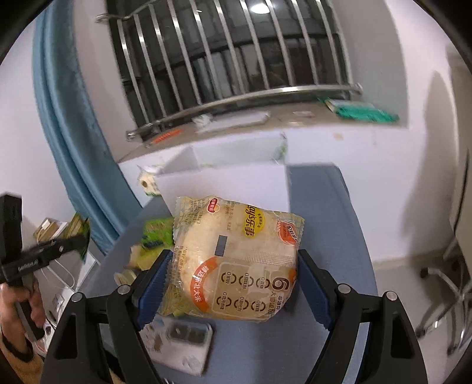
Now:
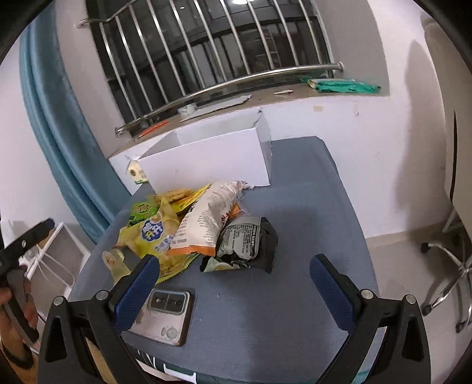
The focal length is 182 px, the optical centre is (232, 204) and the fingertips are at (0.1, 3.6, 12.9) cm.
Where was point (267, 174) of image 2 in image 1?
[287, 203]
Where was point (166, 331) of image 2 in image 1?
[188, 361]
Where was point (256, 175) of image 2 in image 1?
[276, 202]
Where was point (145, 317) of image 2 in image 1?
[165, 347]
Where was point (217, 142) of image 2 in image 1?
[241, 173]
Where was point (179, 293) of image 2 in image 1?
[200, 324]
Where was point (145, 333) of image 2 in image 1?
[165, 361]
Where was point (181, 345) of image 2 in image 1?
[202, 375]
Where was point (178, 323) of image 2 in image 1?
[200, 354]
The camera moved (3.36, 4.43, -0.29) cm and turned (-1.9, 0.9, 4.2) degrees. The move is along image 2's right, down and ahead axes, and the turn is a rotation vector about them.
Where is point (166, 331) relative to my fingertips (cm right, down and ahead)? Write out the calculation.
In image 1: (188, 361)
Lens distortion: too large to triangulate
Depth ≈ 16.7 cm
Right of the camera ≈ -7.9 cm
Down from the camera ≈ 15.2 cm
Offset = (right, down, depth) - fingertips = (-7.9, 15.2, 16.7) - (0.1, 3.6, 12.9) = (-8.0, 11.6, 3.8) cm
Between the fingers? no
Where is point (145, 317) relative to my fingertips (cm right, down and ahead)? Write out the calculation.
In image 1: (165, 347)
Lens distortion: too large to triangulate
Depth ≈ 18.5 cm
Right of the camera ≈ -11.5 cm
Down from the camera ≈ 15.0 cm
Offset = (right, down, depth) - fingertips = (-11.5, 15.0, 18.5) - (0.1, 3.6, 12.9) = (-11.6, 11.4, 5.6) cm
Between the fingers? no
